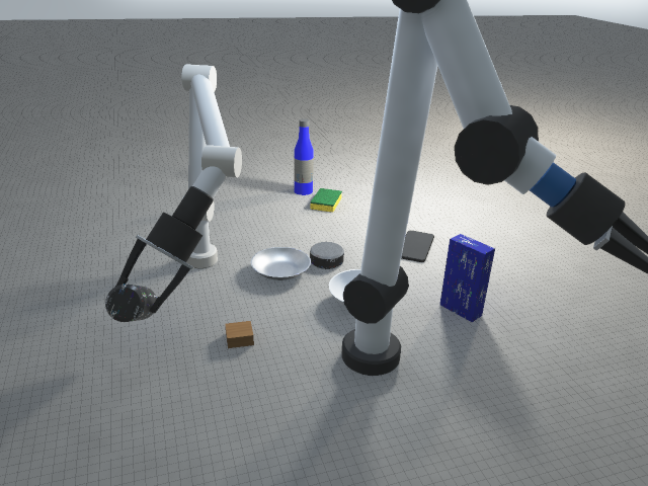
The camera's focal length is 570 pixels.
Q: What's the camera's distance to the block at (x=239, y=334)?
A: 3.7 ft
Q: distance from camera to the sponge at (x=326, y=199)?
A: 5.6 ft
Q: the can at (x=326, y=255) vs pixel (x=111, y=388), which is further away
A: The can at (x=326, y=255)
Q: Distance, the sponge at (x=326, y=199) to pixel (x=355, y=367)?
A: 2.4 ft
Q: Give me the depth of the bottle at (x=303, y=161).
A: 5.7 ft
